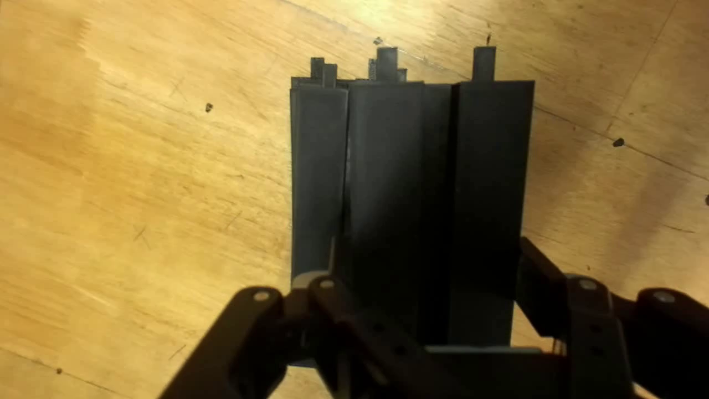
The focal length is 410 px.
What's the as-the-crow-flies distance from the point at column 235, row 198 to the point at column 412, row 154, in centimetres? approx. 16.3 cm
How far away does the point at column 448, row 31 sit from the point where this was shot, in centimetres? approx. 24.0 cm
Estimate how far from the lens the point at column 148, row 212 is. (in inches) approx. 10.7 in
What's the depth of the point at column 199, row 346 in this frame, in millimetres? approx. 95 mm
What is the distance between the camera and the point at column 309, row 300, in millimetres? approx. 119 mm
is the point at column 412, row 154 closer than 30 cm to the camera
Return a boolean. true
